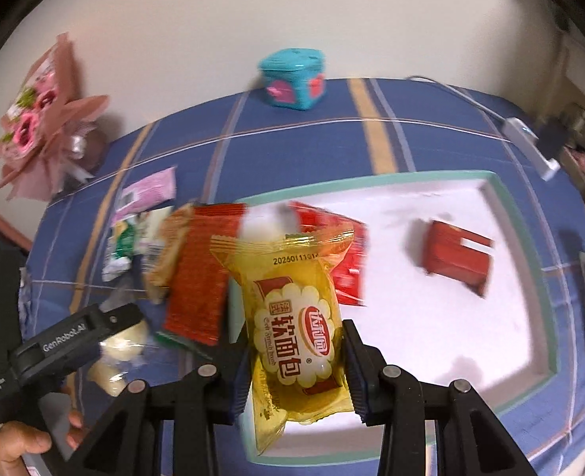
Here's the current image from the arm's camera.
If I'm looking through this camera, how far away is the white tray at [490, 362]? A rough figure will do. About 14 cm
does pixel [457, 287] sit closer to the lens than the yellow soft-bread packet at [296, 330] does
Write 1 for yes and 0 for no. 0
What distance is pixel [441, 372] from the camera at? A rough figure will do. About 15 cm
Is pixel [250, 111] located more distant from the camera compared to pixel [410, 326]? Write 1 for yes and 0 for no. 1
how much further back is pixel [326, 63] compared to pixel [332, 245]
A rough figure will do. About 24 cm
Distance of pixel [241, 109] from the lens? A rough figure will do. About 37 cm
